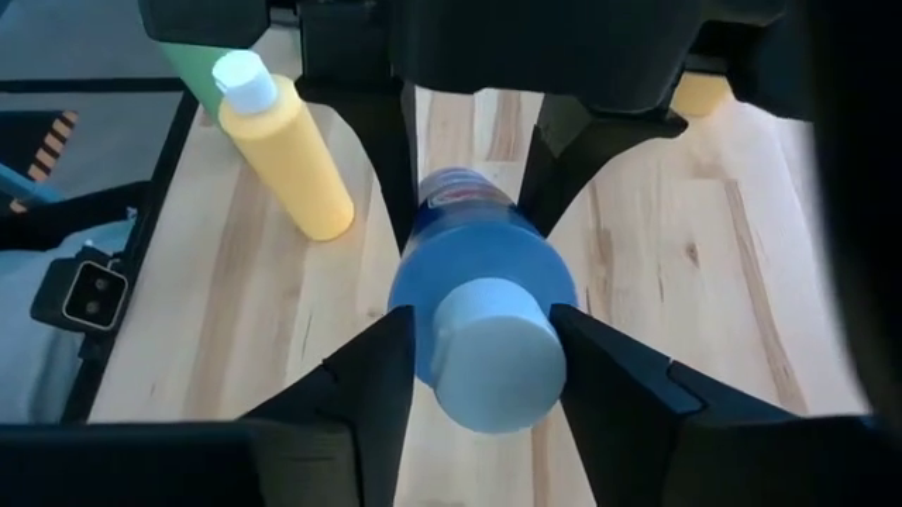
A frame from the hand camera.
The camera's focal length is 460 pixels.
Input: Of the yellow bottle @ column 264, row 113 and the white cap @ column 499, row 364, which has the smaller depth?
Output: the white cap
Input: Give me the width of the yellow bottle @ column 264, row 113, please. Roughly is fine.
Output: Around 5 centimetres, I'd say.
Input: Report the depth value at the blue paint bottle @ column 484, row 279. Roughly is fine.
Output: Around 11 centimetres.
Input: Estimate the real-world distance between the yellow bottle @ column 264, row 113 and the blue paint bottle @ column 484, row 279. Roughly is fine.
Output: I'd say 20 centimetres.
